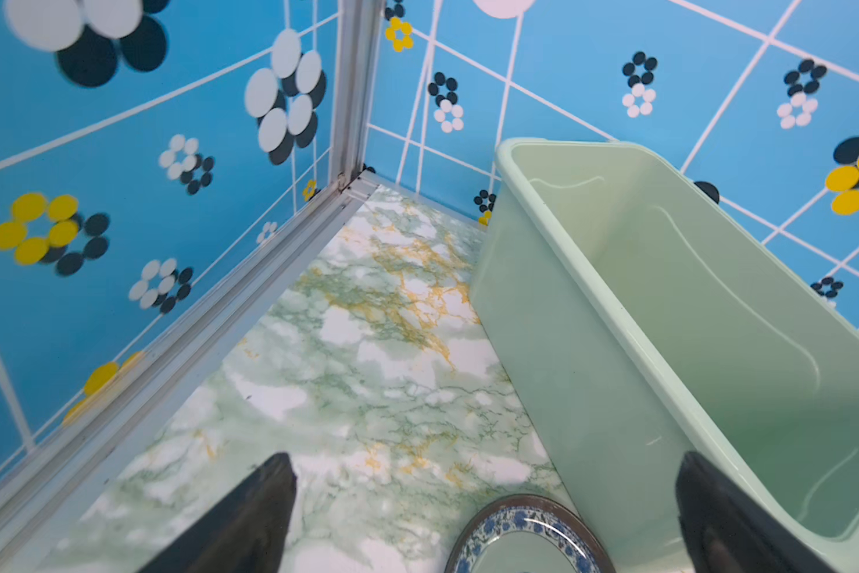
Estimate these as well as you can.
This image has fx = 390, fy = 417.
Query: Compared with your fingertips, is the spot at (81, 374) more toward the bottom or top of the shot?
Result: Top
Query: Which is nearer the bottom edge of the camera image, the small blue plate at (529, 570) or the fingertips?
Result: The small blue plate at (529, 570)
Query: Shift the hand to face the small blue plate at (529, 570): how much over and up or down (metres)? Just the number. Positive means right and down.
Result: +0.04, +0.27
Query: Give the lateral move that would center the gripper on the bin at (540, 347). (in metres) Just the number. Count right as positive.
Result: +0.06
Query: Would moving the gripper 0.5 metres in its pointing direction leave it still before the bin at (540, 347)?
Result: No
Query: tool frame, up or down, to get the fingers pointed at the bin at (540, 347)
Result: down
